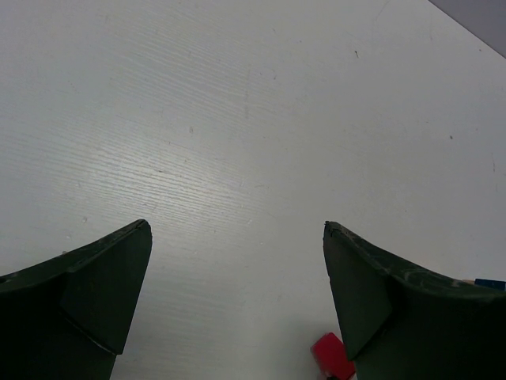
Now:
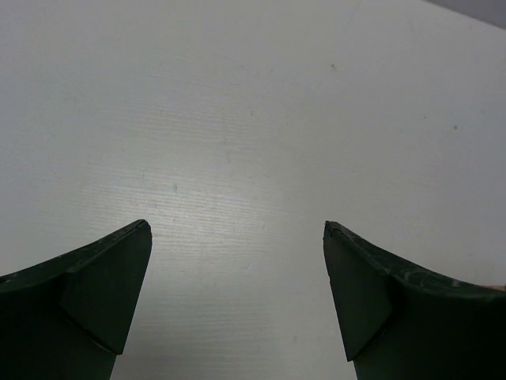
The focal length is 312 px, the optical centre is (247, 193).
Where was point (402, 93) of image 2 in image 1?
[411, 94]
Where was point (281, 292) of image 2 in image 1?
[275, 254]
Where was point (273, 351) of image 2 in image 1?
[259, 307]
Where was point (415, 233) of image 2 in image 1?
[401, 224]
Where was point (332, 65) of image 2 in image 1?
[355, 51]
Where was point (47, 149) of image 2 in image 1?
[68, 62]
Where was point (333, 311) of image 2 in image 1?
[318, 281]
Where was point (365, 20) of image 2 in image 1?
[392, 16]
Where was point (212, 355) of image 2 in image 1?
[201, 301]
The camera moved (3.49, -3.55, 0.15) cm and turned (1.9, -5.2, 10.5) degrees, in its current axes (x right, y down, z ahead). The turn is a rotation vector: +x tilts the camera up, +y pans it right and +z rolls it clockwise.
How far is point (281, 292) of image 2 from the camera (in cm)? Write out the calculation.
Match in image 1: (275, 254)
Lens distortion: small
Corrected for the turn = (275, 254) rotated by (-1.9, 5.2, -10.5) degrees = (316, 257)
Disparity in x = 316 - 281 = 35 px
Pixels from centre = 316 - 247 = 69 px
Depth = (focal length * move right - pixels from centre * move ahead) / disparity = (312 * 3.49 - 69 * 0.15) / 35 = (1088.88 - 10.35) / 35 = 1078.53 / 35 = 30.8 cm
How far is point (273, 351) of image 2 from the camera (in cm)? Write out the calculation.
Match in image 1: (259, 307)
Lens distortion: small
Corrected for the turn = (259, 307) rotated by (-1.9, 5.2, -10.5) degrees = (310, 313)
Disparity in y = 313 - 351 = -38 px
Pixels from centre = 313 - 193 = 120 px
Depth = (focal length * move down - pixels from centre * move ahead) / disparity = (312 * (-3.55) - 120 * 0.15) / (-38) = (-1107.6 - 18) / (-38) = -1125.6 / (-38) = 29.6 cm
